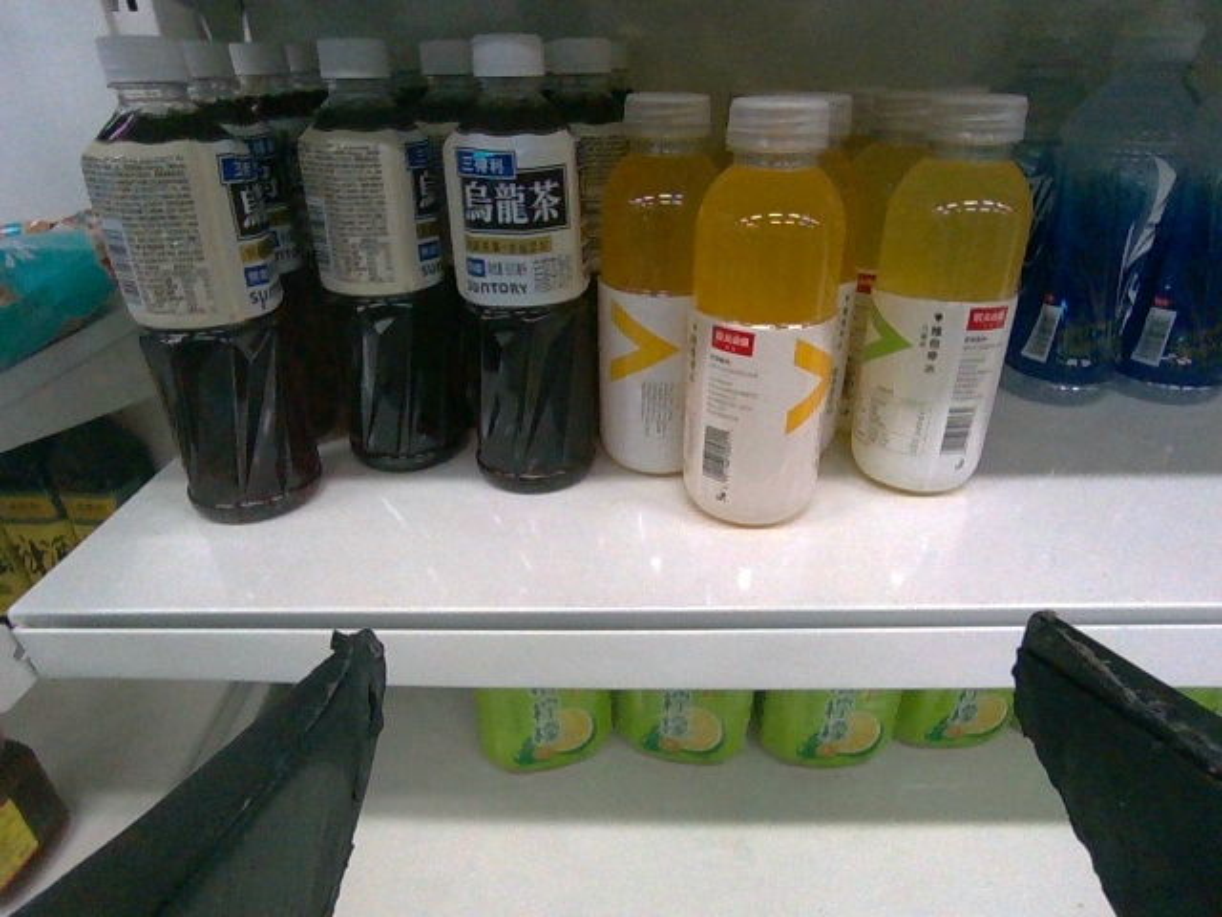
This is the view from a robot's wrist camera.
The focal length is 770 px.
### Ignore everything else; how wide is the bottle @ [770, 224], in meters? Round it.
0.06 meters.

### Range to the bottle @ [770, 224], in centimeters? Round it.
30 centimeters.

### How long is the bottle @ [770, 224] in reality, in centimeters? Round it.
18 centimeters.

